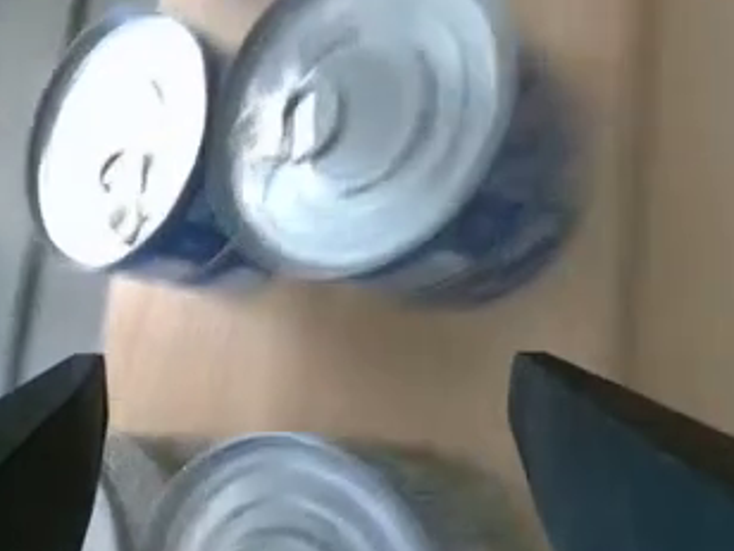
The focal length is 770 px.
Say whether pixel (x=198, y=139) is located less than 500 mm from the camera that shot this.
Yes
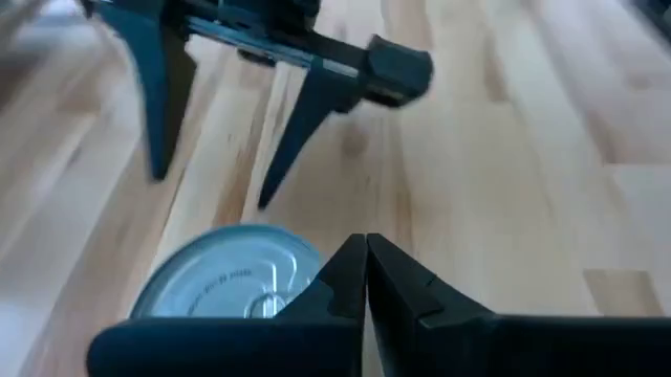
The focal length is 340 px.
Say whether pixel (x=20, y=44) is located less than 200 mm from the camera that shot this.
No
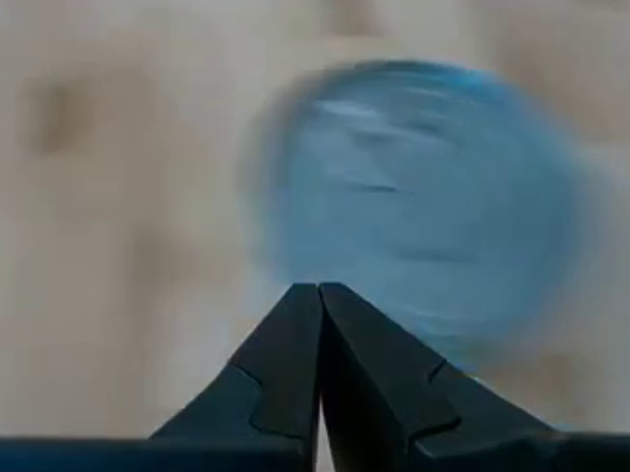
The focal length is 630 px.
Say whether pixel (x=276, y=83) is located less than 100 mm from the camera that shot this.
No
